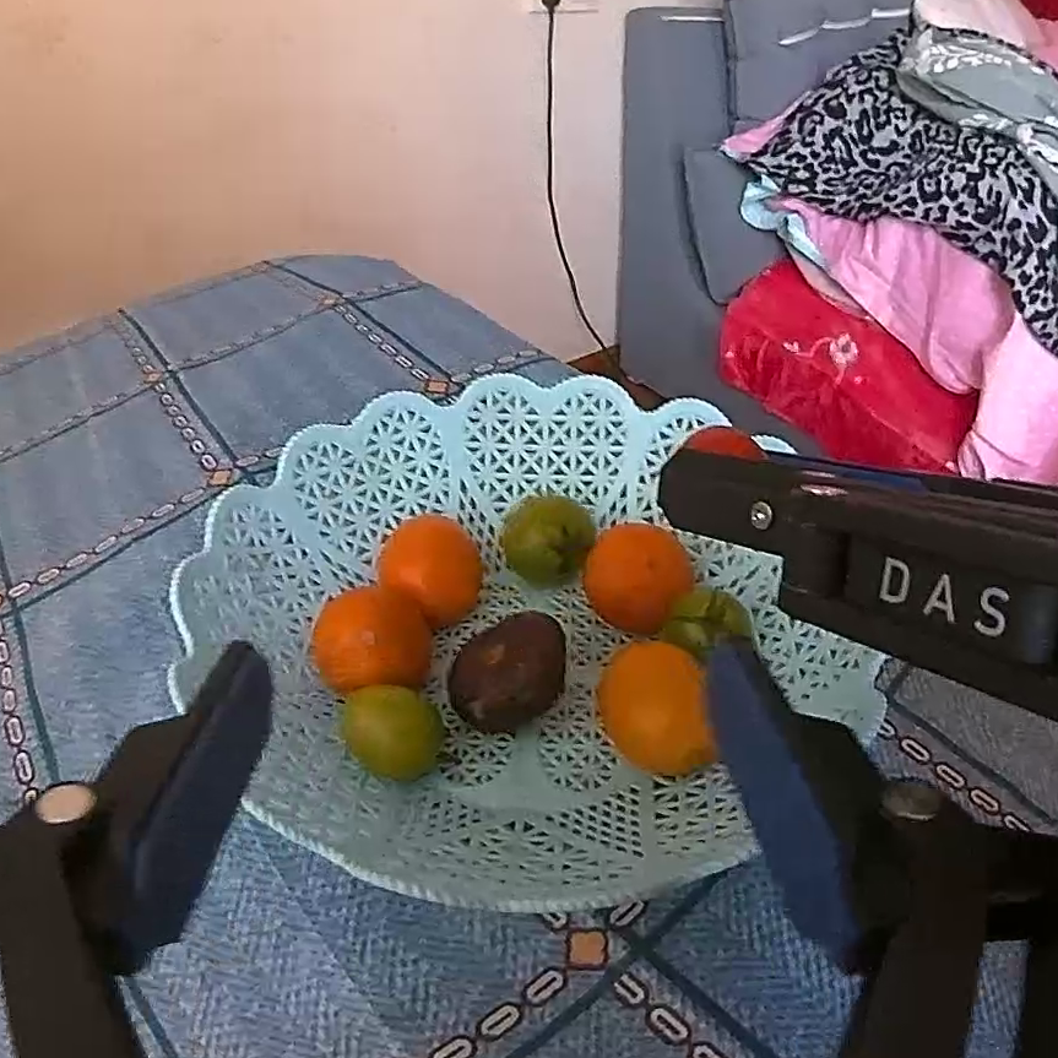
For reaching the orange @ (x=432, y=559), does the light blue lattice fruit bowl @ (x=533, y=819) go up or down in the picture?
(a) down
(b) up
b
What 3D move in camera directions (left/right, up/down, forward/back) takes the dark brown wrinkled round fruit @ (x=506, y=674) to the position of the light blue lattice fruit bowl @ (x=533, y=819)?
(a) 1 cm to the right, 4 cm up, 1 cm back
(b) 1 cm to the right, 4 cm down, 1 cm back
b
Is the dark brown wrinkled round fruit @ (x=506, y=674) over 2 cm across?
(a) No
(b) Yes
b
